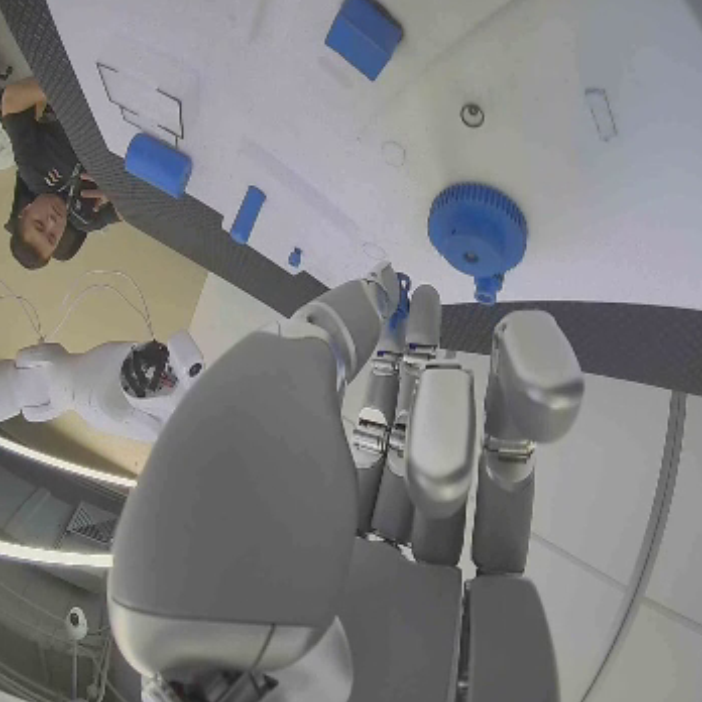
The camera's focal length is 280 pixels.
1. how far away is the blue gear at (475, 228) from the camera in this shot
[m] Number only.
0.141
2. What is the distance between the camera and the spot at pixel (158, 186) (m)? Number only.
0.196
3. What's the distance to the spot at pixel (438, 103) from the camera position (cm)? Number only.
10.1
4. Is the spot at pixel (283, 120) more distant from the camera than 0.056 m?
Yes
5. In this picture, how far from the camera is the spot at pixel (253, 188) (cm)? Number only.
19.3
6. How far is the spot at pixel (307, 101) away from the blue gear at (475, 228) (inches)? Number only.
4.1
